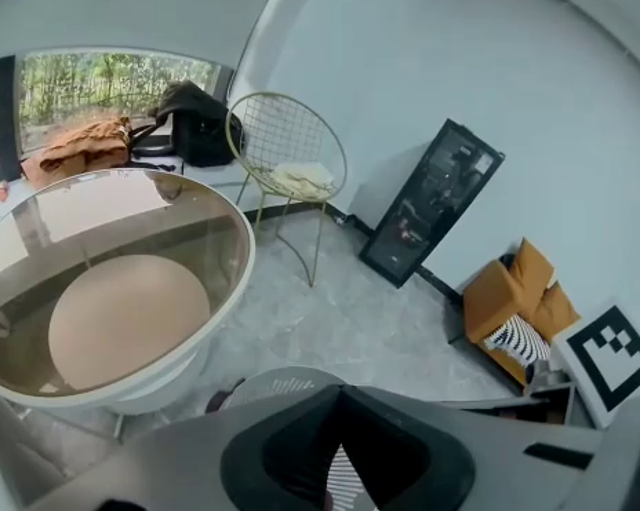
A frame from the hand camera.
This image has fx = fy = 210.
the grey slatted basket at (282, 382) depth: 390 mm
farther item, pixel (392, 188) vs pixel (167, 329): Pixel (392, 188)
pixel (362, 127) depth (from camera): 1501 mm
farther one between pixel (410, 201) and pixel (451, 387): Pixel (410, 201)
